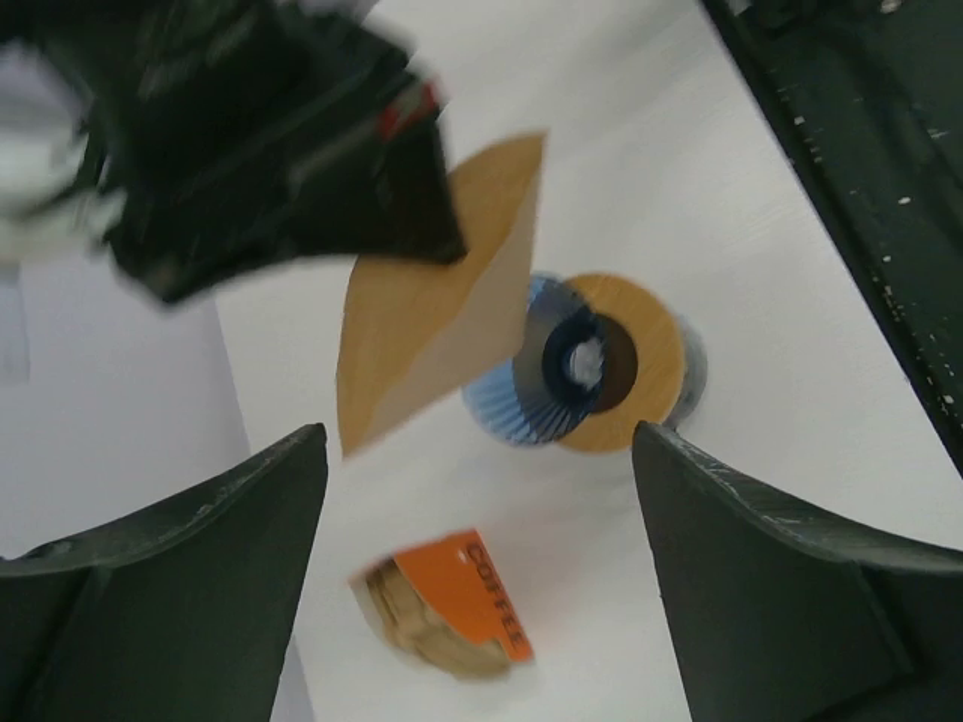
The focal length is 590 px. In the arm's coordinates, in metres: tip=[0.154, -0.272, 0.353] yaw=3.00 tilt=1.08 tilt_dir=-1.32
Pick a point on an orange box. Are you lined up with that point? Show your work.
Orange box: pixel (449, 570)
Where the gripper would land if it went straight down: (758, 414)
Offset right in the picture ≈ -0.234 m
Offset up in the picture ≈ -0.131 m
Picture right, in the arm's axes = (cos(yaw), sin(yaw)) = (cos(3.00), sin(3.00)) = (-0.990, 0.141)
Picture up, in the arm's axes = (-sin(yaw), cos(yaw)) = (-0.141, -0.990)
Move = offset right · picture right + offset up · picture up = -0.234 · (-0.990, 0.141) + (-0.131) · (-0.141, -0.990) = (0.250, 0.097) m
Target = tip + move = (0.154, -0.272) + (0.250, 0.097) = (0.404, -0.175) m
Length of the move = √(0.250² + 0.097²) = 0.268 m
Lined up (within 0.02 m)? 0.268 ≥ 0.02, so no
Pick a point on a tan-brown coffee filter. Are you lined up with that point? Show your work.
Tan-brown coffee filter: pixel (426, 327)
Where the gripper would land if it went straight down: (758, 414)
Offset right in the picture ≈ -0.063 m
Offset up in the picture ≈ 0.038 m
Picture right, in the arm's axes = (cos(yaw), sin(yaw)) = (cos(3.00), sin(3.00)) = (-0.990, 0.141)
Picture up, in the arm's axes = (-sin(yaw), cos(yaw)) = (-0.141, -0.990)
Move = offset right · picture right + offset up · picture up = -0.063 · (-0.990, 0.141) + 0.038 · (-0.141, -0.990) = (0.057, -0.047) m
Target = tip + move = (0.154, -0.272) + (0.057, -0.047) = (0.211, -0.319) m
Length of the move = √(0.057² + (-0.047)²) = 0.074 m
Lined up (within 0.02 m)? 0.074 ≥ 0.02, so no
